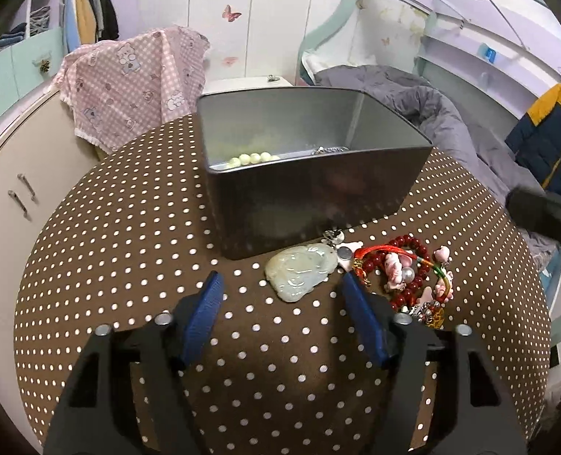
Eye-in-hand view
Q: distance from camera to the spot at pixel (258, 110)?
[1] 8.5 centimeters
[2] 15.8 centimeters
A: [2]
Q: The spot at pixel (258, 110) from the spot at pixel (449, 296), distance?
[1] 20.0 centimeters
[2] 28.2 centimeters
A: [1]
Q: Along the viewing direction, how far away is the spot at pixel (427, 309)?
[1] 11.4 centimeters
[2] 45.2 centimeters
[3] 18.0 centimeters
[4] 28.6 centimeters
A: [1]
Q: What is the true 3D distance from the spot at pixel (427, 309) to the spot at pixel (322, 378)?
[1] 4.9 centimeters
[2] 7.8 centimeters
[3] 12.5 centimeters
A: [2]
